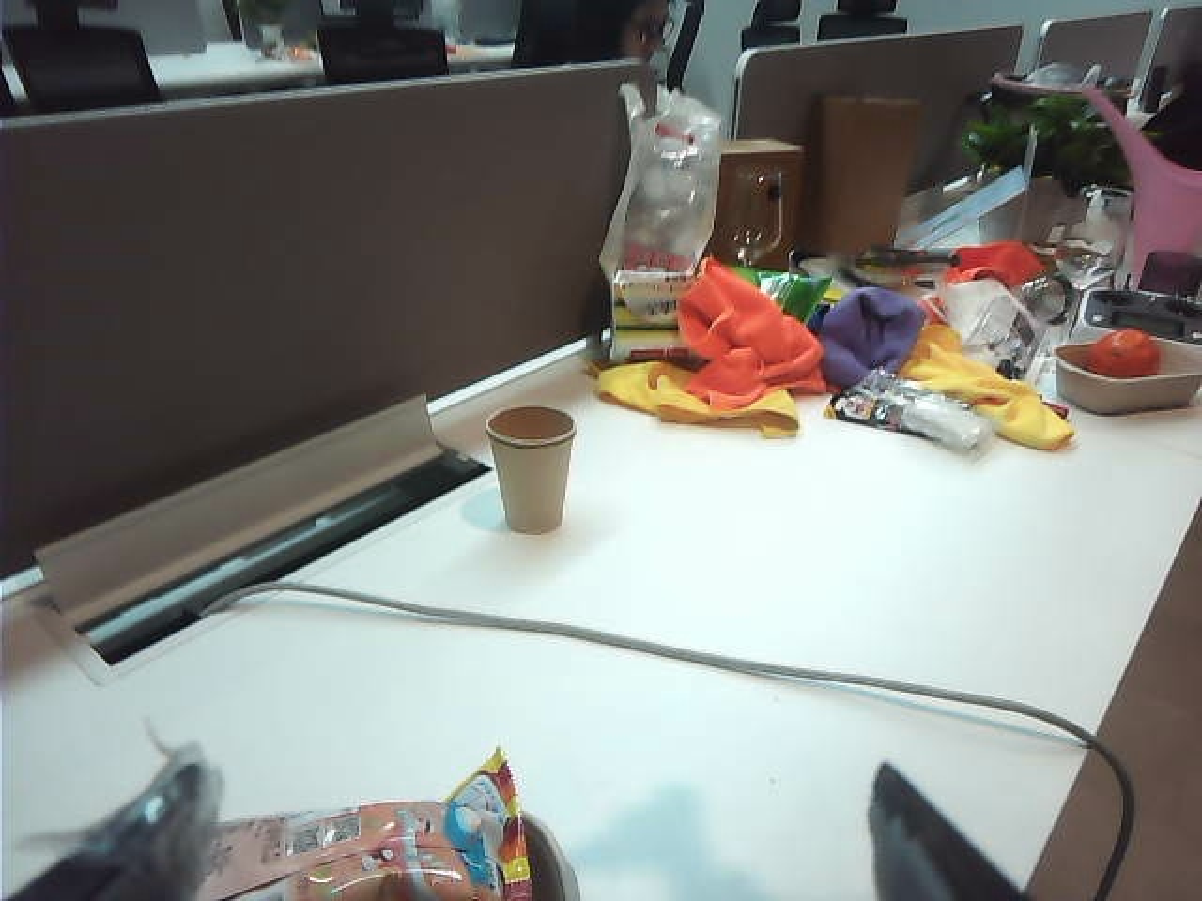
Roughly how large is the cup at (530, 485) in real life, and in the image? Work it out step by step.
Physical size ≈ 11.5 cm
Edges: (530, 406), (530, 534)
Size in the image = 534 - 406 = 128 px
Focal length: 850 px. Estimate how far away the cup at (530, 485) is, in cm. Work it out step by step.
Depth = focal length · physical size / size in the image = 850 · 11.5 / 128 = 76.4 cm
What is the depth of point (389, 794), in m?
0.525
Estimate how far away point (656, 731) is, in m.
0.572
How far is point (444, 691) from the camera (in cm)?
60.0
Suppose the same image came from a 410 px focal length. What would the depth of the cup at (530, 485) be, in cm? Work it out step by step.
Depth = focal length · physical size / size in the image = 410 · 11.5 / 128 = 36.8 cm
